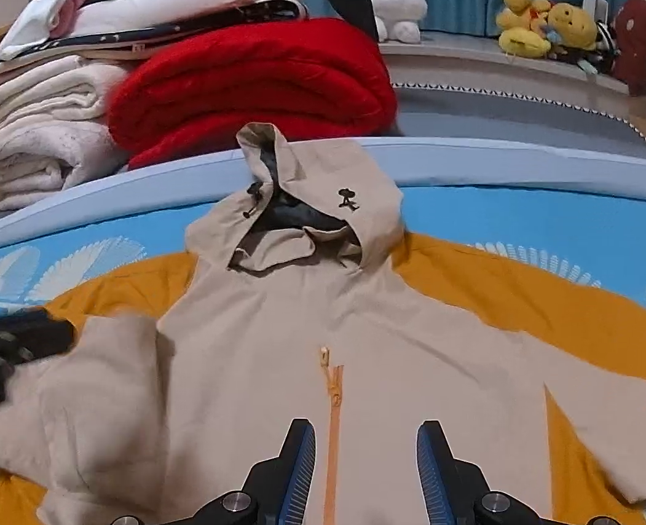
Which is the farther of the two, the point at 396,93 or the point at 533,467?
the point at 396,93

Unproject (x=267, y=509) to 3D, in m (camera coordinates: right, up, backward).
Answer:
(-0.014, -0.053, -0.070)

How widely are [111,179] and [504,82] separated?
1.05m

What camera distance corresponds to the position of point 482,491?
69mm

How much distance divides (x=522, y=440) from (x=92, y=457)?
357 millimetres

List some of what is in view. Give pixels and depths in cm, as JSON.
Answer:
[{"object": "zip", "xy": [331, 443], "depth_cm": 25.5}]

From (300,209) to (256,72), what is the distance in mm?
307

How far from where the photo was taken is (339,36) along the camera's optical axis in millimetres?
637

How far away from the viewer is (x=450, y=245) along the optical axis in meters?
0.41

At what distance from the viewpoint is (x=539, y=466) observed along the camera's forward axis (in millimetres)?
213

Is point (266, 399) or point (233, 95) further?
point (233, 95)

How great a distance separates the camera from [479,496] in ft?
0.22

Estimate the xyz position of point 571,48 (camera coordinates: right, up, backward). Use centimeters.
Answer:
(75.4, 74.7, -88.9)

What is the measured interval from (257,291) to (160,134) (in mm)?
496

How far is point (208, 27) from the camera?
2.086ft

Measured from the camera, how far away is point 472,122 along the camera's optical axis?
782 millimetres

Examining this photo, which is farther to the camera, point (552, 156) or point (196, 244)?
point (552, 156)

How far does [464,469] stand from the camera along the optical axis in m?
0.08
